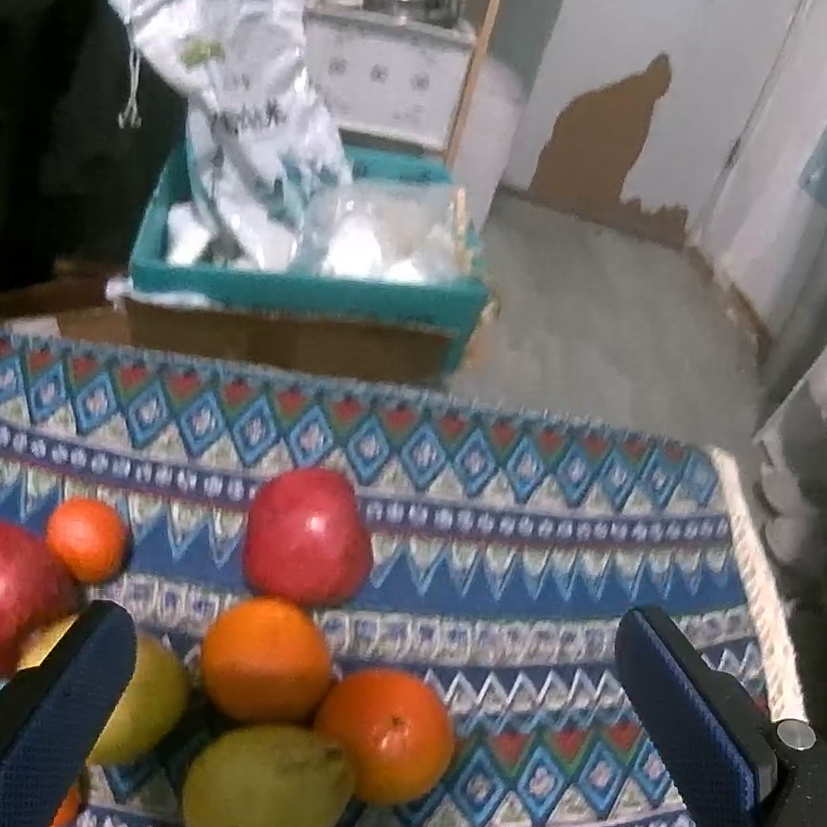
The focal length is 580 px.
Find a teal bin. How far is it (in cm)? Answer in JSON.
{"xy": [441, 306], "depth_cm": 55.0}
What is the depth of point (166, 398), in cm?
35.5
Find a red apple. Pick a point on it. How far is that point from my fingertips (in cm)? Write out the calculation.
Where the fingertips would meet: pixel (382, 606), depth ≈ 12.9 cm
Red apple: pixel (305, 532), depth ≈ 26.6 cm
Forward = object depth − fingertip depth = 26.6 − 12.9 = 13.7 cm
Right of the fingertips ≈ -3.5 cm
Down from the fingertips ≈ 0.3 cm
Straight-line distance = √(forward² + right² + down²) = √(13.7² + (-3.5)² + 0.3²) = 14.1 cm
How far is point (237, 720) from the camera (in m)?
0.237
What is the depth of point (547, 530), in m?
0.370
